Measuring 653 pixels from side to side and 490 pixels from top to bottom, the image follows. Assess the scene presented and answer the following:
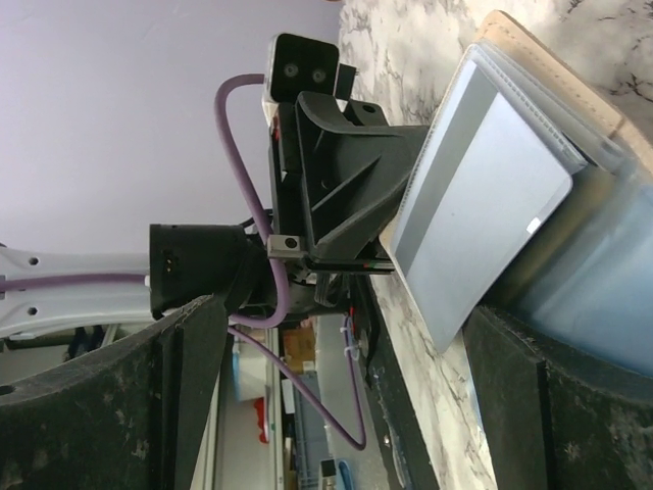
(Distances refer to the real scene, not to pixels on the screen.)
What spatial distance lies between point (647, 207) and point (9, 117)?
77.0 cm

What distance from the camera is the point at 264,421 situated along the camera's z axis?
238.8 cm

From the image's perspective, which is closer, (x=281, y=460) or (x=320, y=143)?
(x=320, y=143)

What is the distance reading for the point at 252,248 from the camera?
11.42 inches

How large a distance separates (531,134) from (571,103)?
0.014 meters

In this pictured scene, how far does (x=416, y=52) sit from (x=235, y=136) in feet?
1.486

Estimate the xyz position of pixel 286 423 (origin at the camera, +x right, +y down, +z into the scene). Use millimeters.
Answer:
(-203, 913, 2280)

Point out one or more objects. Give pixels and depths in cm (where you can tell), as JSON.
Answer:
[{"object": "clear pocket", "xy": [647, 307]}, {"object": "light blue-grey credit card", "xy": [484, 215], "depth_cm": 12.2}]

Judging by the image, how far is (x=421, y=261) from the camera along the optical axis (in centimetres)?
16.2

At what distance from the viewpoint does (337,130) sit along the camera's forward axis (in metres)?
0.211

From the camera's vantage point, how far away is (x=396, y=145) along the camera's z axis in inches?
7.02

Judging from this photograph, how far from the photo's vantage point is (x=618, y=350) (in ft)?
0.305

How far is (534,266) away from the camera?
114 millimetres

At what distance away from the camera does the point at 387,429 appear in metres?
0.414

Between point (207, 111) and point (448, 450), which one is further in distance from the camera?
point (207, 111)

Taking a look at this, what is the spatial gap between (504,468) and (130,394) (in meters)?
0.086

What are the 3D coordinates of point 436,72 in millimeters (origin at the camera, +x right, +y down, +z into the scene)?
(66, -104, 263)

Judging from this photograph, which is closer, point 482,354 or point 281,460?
point 482,354
